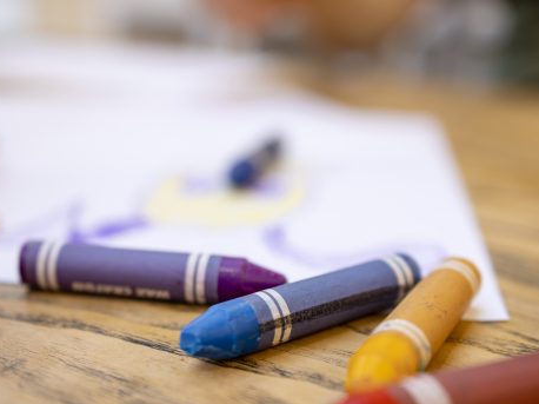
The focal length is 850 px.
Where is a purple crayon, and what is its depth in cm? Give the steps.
Location: (140, 273)
Opposite edges: (20, 264), (286, 280)
Size in pixels = √((286 - 20)² + (280 - 264)²) = 266 px
Real size ≈ 8.4 cm
Depth = focal length · real size / size in pixels = 850 · 8.4 / 266 = 26.8 cm
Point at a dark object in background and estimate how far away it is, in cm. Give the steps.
Location: (255, 164)
Opposite edges: (231, 184), (281, 140)
Size in pixels = √((281 - 231)² + (184 - 140)²) = 67 px
Real size ≈ 3.0 cm
Depth = focal length · real size / size in pixels = 850 · 3.0 / 67 = 38.1 cm
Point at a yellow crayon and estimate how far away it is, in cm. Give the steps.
Location: (414, 326)
Opposite edges: (352, 391), (474, 265)
Size in pixels = √((474 - 352)² + (391 - 265)²) = 175 px
Real size ≈ 4.8 cm
Depth = focal length · real size / size in pixels = 850 · 4.8 / 175 = 23.3 cm
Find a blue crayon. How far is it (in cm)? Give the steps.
Location: (298, 309)
Opposite edges: (180, 346), (420, 271)
Size in pixels = √((420 - 180)² + (346 - 271)²) = 251 px
Real size ≈ 7.3 cm
Depth = focal length · real size / size in pixels = 850 · 7.3 / 251 = 24.7 cm
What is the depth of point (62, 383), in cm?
23.4
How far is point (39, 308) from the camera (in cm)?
27.1
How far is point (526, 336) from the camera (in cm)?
25.9
